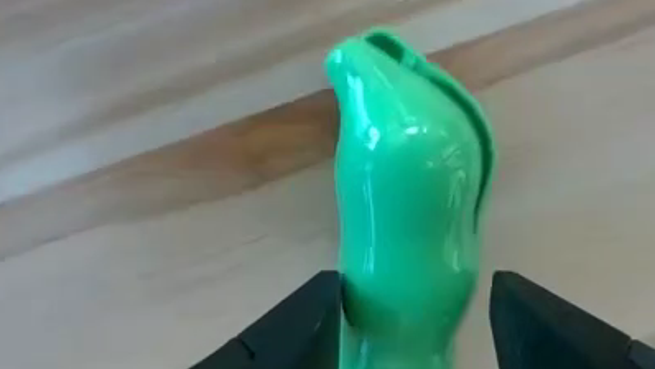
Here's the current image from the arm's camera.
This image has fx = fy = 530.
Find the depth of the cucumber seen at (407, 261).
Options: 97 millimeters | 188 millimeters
97 millimeters

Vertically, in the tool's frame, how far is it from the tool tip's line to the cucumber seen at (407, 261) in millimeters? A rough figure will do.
Up 13 millimeters

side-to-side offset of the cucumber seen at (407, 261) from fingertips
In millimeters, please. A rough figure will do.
Left 5 millimeters

